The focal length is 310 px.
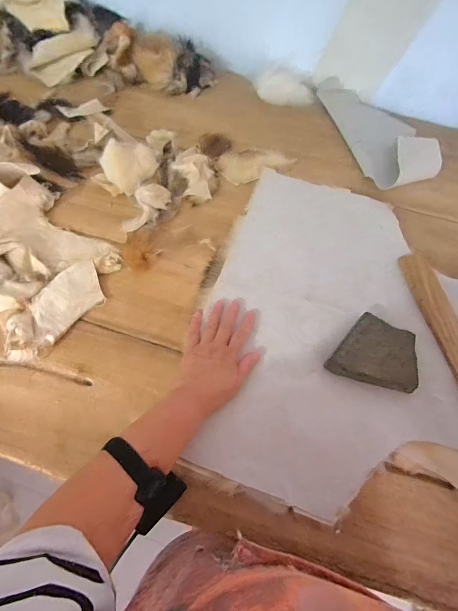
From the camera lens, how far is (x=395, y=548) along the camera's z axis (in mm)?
399

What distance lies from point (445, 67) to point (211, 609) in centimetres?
105.7

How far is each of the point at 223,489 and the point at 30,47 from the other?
976 mm

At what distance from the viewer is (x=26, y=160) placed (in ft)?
1.94

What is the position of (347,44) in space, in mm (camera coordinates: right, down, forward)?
(272, -597, 715)

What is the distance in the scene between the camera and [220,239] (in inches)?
22.70

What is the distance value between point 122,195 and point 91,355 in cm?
31.9

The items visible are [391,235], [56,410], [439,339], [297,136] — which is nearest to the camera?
[56,410]

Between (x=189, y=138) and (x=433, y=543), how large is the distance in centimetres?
81.7

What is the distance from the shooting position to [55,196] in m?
0.60

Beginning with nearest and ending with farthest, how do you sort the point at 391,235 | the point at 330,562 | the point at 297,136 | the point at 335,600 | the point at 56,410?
1. the point at 335,600
2. the point at 330,562
3. the point at 56,410
4. the point at 391,235
5. the point at 297,136

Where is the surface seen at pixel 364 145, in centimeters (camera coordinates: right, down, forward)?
(30.6, -36.0, 70.4)

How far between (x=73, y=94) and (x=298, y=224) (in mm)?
588

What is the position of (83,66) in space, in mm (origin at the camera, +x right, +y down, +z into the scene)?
(-340, -557, 730)

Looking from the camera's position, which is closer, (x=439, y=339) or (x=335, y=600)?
(x=335, y=600)

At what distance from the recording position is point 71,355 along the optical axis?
0.48 m

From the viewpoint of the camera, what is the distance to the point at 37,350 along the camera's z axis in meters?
0.47

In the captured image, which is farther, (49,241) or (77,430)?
(49,241)

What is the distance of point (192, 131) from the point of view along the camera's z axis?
0.70 metres

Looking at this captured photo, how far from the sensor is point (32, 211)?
0.56 m

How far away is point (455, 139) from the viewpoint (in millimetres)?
715

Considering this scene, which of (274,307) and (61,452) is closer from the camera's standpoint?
(61,452)

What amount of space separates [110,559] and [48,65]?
0.94m
